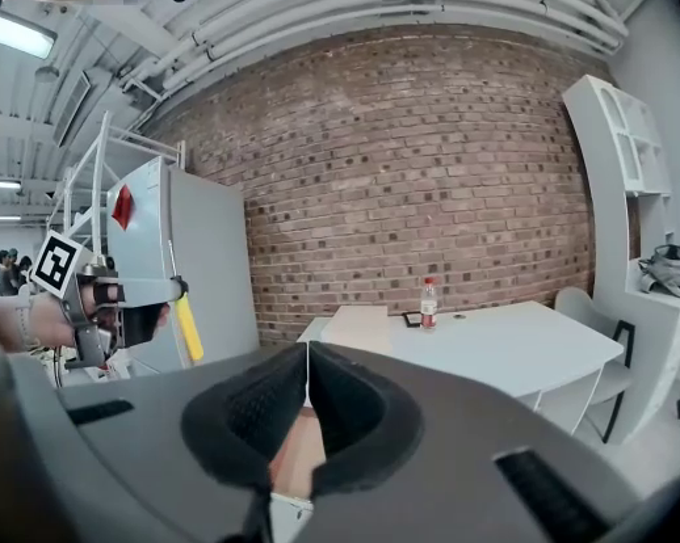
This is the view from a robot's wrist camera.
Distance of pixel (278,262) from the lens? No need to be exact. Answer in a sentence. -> It's about 1.09m away.
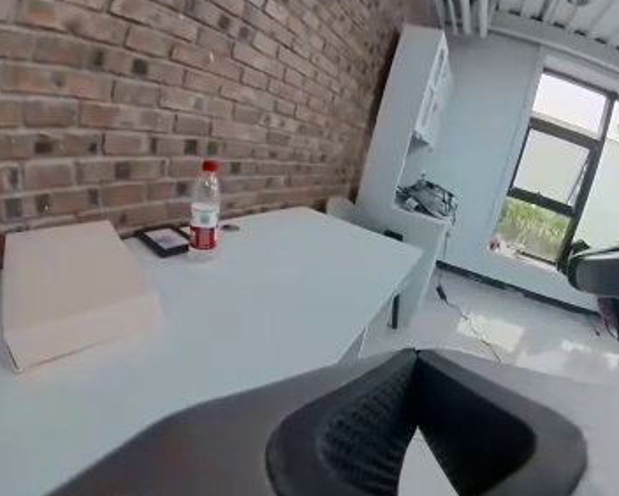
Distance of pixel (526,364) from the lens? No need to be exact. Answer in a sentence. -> It's about 1.34m away.
